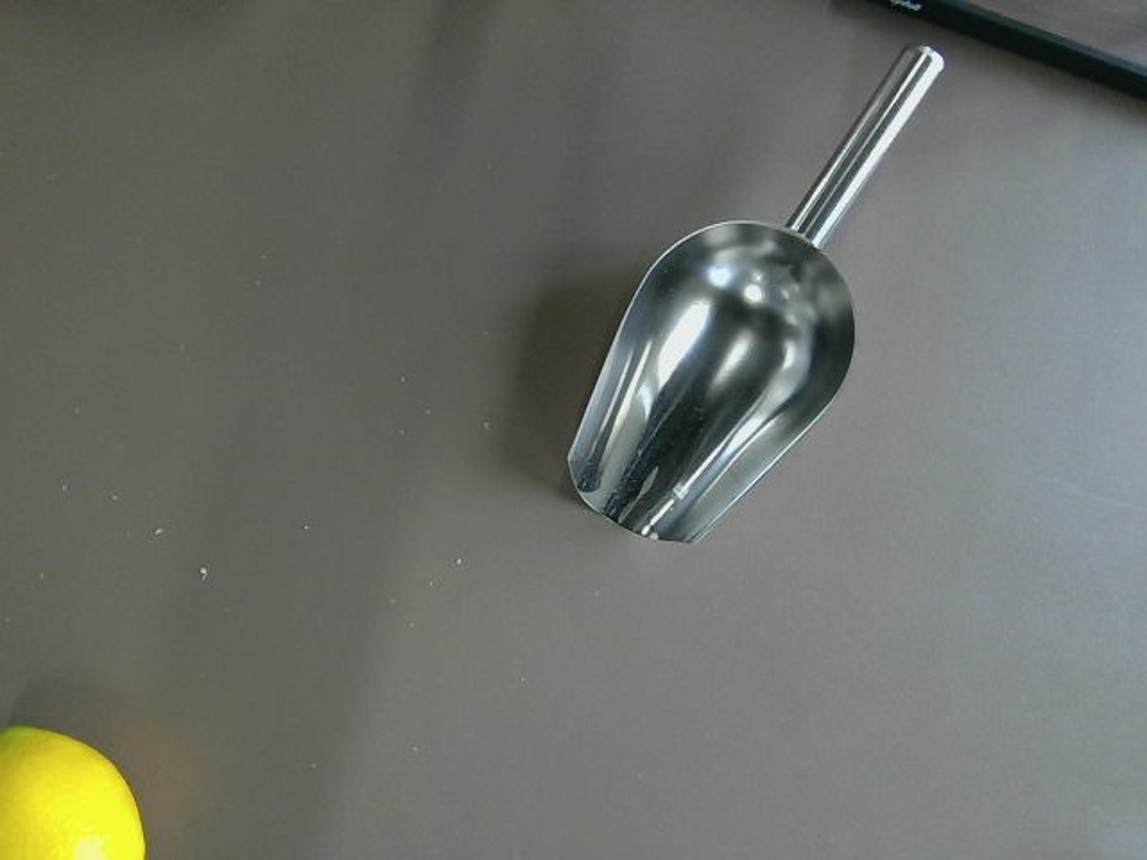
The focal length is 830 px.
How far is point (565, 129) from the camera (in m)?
0.386
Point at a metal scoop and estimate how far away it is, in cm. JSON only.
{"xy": [730, 350], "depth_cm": 36.6}
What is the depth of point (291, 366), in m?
0.374
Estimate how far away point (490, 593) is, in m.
0.378
